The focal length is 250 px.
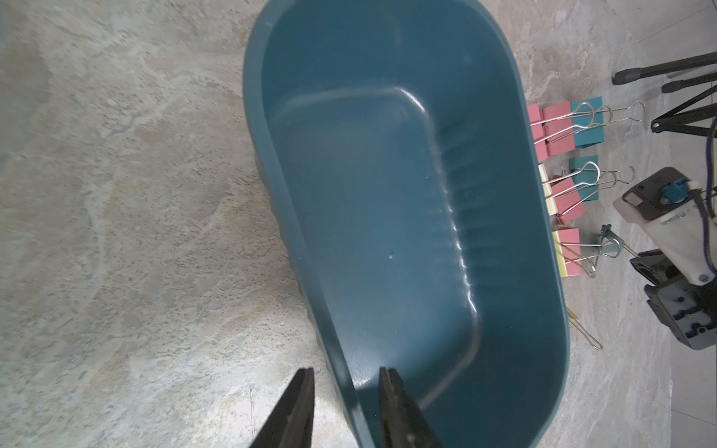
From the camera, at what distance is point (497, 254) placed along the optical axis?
19.7 centimetres

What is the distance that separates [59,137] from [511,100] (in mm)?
236

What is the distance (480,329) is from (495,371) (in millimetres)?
31

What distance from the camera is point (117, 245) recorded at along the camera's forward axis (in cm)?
11.4

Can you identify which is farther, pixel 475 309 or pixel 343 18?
pixel 475 309

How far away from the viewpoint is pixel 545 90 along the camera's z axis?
0.26 metres

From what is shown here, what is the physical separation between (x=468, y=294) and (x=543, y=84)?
0.22 metres

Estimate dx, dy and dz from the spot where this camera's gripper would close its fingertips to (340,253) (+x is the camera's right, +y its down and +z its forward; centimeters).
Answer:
(-0.8, -3.5, 7.0)

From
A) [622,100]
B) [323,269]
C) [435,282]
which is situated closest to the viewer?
[323,269]

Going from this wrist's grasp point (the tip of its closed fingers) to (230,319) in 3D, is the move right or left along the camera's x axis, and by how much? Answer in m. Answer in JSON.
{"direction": "left", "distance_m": 0.066}

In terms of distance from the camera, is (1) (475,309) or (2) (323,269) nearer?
(2) (323,269)

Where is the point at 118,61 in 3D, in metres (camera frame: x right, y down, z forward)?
(-0.106, -0.072, 0.114)

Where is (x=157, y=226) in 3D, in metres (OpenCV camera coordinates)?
(-0.094, -0.001, 0.121)

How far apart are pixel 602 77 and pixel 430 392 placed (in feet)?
1.39

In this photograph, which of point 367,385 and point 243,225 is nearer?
point 243,225

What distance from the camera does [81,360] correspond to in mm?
108

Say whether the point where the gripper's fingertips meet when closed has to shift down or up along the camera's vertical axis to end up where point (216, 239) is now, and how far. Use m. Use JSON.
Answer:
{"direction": "up", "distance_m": 0.045}

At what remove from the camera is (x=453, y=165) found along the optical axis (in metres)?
0.20

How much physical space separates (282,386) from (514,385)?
160mm

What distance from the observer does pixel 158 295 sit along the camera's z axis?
0.12 m

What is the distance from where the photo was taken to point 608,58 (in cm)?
33.5

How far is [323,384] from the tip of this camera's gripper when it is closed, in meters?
0.08

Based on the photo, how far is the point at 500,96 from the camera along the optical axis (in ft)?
0.54

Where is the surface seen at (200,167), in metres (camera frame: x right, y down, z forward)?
(-0.078, -0.030, 0.129)

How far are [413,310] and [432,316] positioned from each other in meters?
0.02

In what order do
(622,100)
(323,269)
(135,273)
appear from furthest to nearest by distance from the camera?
1. (622,100)
2. (323,269)
3. (135,273)

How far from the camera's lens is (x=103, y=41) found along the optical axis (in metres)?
0.11
